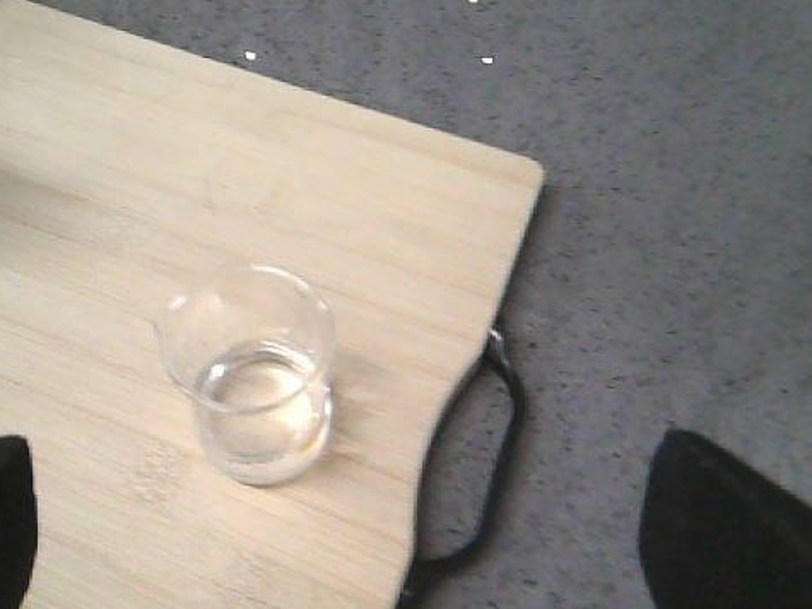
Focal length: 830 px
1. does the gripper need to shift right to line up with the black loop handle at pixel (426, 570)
Yes
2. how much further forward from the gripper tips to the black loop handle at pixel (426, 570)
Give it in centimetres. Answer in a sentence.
Measured along the approach axis, the fingertips are short of the black loop handle at pixel (426, 570) by 11.3 centimetres.
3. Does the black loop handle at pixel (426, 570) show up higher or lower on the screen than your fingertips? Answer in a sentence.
In the photo, the black loop handle at pixel (426, 570) appears lower than the fingertips.
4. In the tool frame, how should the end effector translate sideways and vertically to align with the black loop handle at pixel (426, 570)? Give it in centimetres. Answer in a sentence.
The gripper should go 2.3 centimetres to the right and 11.0 centimetres down.
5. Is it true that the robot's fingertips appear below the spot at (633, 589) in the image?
No.
